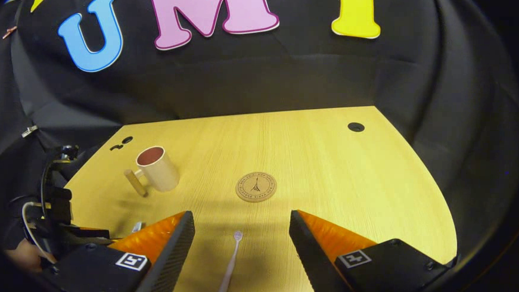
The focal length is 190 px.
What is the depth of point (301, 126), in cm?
57.5
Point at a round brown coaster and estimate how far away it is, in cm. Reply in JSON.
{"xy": [257, 185], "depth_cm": 40.9}
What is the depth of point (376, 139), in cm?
43.7
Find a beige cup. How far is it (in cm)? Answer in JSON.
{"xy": [151, 170], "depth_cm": 39.0}
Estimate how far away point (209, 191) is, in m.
0.42
